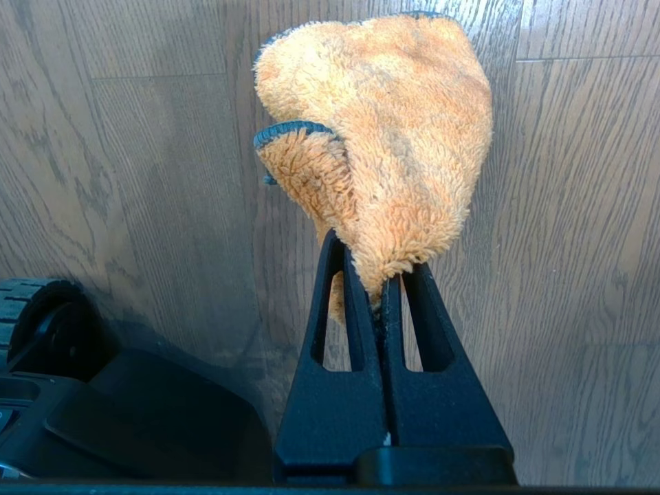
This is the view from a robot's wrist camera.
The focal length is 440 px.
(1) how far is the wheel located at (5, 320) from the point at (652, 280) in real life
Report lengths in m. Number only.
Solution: 0.657
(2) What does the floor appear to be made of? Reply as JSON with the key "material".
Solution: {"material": "wood or wood-look planks"}
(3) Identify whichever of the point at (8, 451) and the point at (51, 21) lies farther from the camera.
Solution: point at (51, 21)
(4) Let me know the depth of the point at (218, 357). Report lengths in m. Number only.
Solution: 0.549
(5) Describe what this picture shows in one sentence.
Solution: A black two-fingered gripper holds a fluffy orange cloth with blue edging above a grey-brown wood-look floor, with a black wheel visible at the left.
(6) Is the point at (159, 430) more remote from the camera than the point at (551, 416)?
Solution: Nope
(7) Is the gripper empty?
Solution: No, it's holding something.
